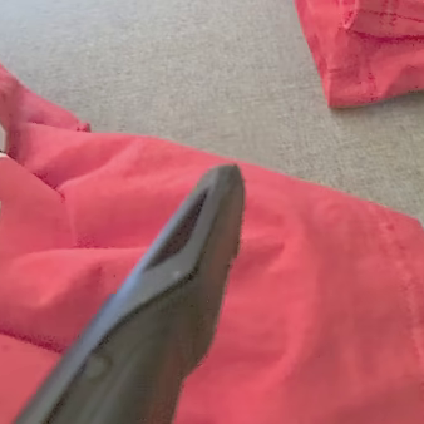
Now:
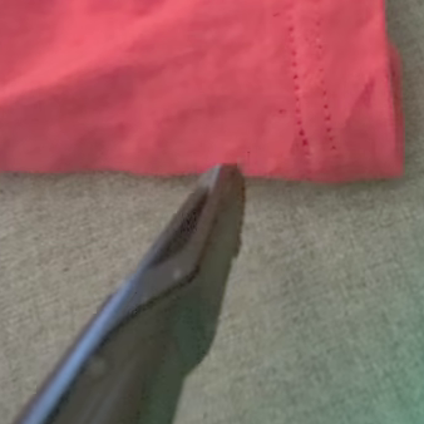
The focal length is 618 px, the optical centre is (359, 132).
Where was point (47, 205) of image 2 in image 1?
out of view
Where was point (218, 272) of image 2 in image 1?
on the gripper
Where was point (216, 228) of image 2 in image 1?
on the gripper
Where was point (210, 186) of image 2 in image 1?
on the gripper
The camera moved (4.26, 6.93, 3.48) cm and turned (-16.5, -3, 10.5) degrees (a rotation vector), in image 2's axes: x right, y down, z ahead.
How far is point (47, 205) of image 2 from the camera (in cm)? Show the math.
Same point in image 1: out of view, so can't triangulate
Estimated depth ≈ 12.7 cm
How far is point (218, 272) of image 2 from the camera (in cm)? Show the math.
Same point in image 1: it moves with the camera, so can't triangulate
Estimated depth ≈ 9.1 cm
